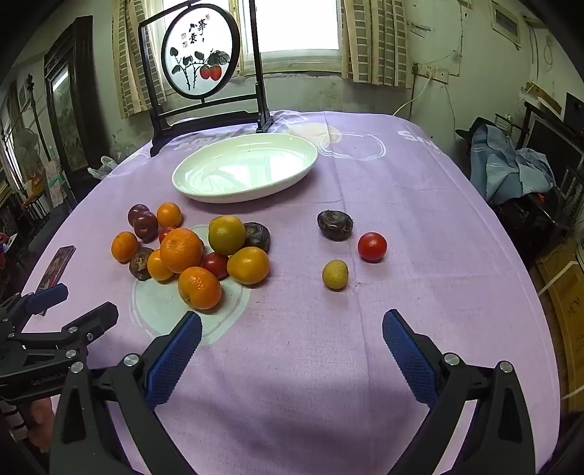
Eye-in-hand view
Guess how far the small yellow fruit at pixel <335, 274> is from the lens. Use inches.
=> 7.9 in
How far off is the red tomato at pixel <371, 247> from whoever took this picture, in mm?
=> 218 mm
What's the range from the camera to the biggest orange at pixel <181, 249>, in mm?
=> 192 mm
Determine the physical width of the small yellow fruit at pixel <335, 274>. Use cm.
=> 2.5 cm
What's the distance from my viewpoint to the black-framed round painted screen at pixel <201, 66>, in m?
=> 0.404 m
